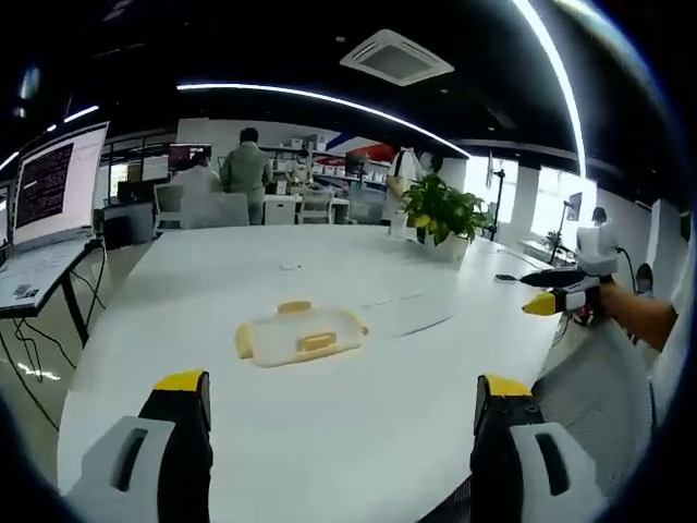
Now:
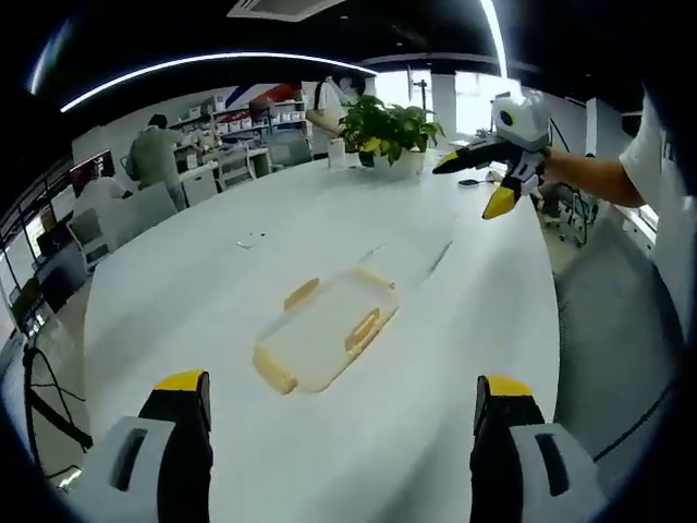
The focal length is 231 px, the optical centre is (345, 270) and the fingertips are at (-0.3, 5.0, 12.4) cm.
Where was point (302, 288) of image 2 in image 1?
[294, 303]
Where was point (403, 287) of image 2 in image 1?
[375, 335]
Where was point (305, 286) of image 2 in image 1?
[297, 303]
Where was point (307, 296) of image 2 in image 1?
[299, 312]
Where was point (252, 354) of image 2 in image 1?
[237, 327]
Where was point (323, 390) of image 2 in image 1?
[268, 368]
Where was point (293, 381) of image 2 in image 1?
[249, 353]
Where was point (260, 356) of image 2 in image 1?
[241, 330]
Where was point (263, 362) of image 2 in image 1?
[241, 333]
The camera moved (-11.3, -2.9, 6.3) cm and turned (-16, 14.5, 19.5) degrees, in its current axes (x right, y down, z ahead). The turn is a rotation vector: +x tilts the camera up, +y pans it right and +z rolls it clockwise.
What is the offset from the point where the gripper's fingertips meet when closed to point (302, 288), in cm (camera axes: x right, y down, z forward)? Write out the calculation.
Same point in image 1: (294, 303)
Lens distortion: small
Without the rotation = (294, 303) rotated by (16, -14.5, -19.5) degrees = (234, 266)
Disparity in x = 234 - 302 = -68 px
Pixels from centre = 234 - 345 = -111 px
Depth = (focal length × move right - pixels from centre × move ahead) / disparity = (231 × (-11.3) - (-111) × 6.3) / (-68) = (-2610.3 - (-699.3)) / (-68) = -1911 / (-68) = 28.1 cm
Right of the camera ≈ -5.4 cm
Down from the camera ≈ 2.2 cm
Offset = (right, down, depth) - fingertips = (-5.4, 2.2, 28.1) - (-0.3, 5.0, 12.4) = (-5.1, -2.8, 15.7) cm
If I closed now, would that point be between the fingertips? no
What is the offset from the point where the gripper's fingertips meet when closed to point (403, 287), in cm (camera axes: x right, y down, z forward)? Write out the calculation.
Same point in image 1: (375, 335)
Lens distortion: small
Without the rotation = (375, 335) rotated by (16, -14.5, -19.5) degrees = (325, 266)
Disparity in x = 325 - 403 = -78 px
Pixels from centre = 325 - 345 = -20 px
Depth = (focal length × move right - pixels from centre × move ahead) / disparity = (231 × (-11.3) - (-20) × 6.3) / (-78) = (-2610.3 - (-126)) / (-78) = -2484.3 / (-78) = 31.9 cm
Right of the camera = (x - centre x) × depth / focal length = (403 - 345) × 31.9 / 231 = 8.0 cm
Down from the camera = (y - centre y) × depth / focal length = (287 - 270) × 31.9 / 231 = 2.3 cm
Offset = (right, down, depth) - fingertips = (8.0, 2.3, 31.9) - (-0.3, 5.0, 12.4) = (8.3, -2.7, 19.5) cm
If I closed now, would that point be between the fingertips? no
